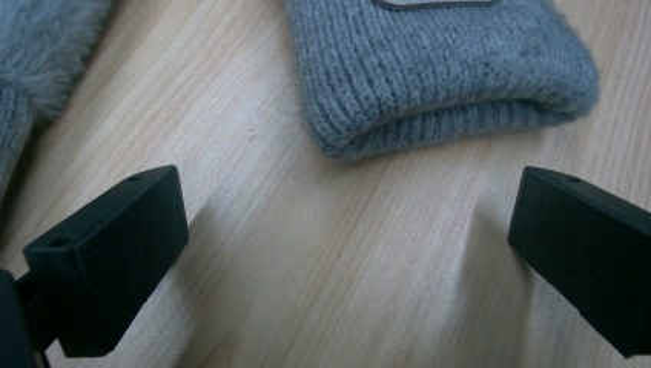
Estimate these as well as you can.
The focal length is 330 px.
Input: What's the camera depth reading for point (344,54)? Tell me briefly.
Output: The depth is 86 mm.
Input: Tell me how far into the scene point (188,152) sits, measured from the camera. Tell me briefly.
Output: Looks like 106 mm.
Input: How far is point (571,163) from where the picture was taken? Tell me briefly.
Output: Close to 107 mm.
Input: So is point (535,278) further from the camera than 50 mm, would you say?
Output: yes
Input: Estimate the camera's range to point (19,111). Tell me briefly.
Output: The depth is 95 mm.
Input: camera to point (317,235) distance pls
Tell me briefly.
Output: 97 mm.
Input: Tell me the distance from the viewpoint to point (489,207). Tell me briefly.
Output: Close to 101 mm.
